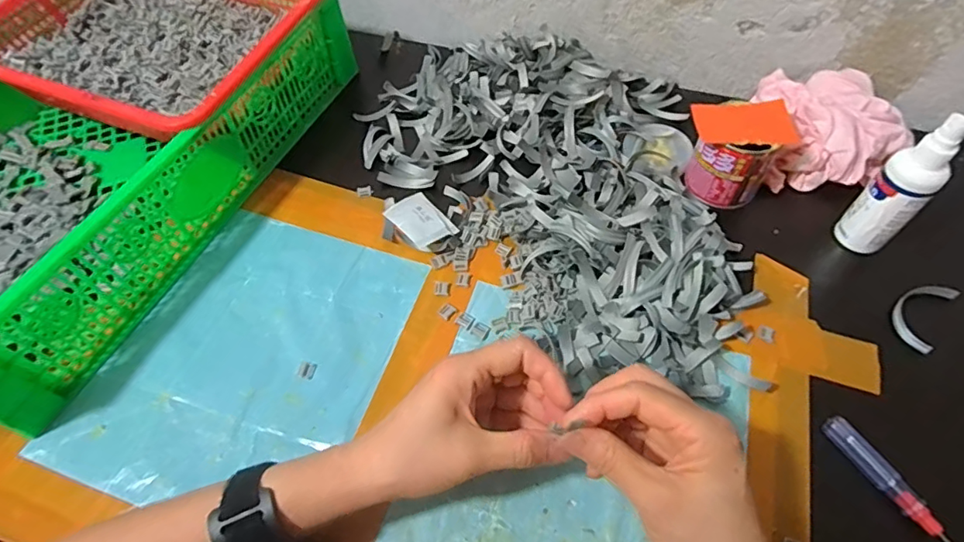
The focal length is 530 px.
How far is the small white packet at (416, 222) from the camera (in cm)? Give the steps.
Endpoints: (383, 212), (458, 231)
Actual size ≈ 7.0 cm
Size in pixels = √((458 − 383)² + (231 − 212)²) = 77 px
Depth = focal length × actual size / size in pixels = 530 × 7.0 / 77 = 48.2 cm
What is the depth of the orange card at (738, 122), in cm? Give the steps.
Endpoints: (693, 123), (794, 123)
Actual size ≈ 8.6 cm
Size in pixels = 794 − 693 = 101 px
Depth = focal length × actual size / size in pixels = 530 × 8.6 / 101 = 45.1 cm
